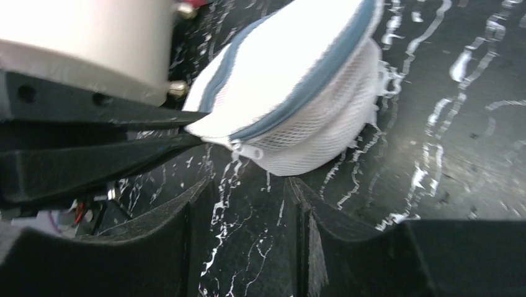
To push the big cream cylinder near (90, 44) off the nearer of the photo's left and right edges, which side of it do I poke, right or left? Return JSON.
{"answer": "right"}
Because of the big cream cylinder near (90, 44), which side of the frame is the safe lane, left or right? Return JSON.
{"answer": "right"}
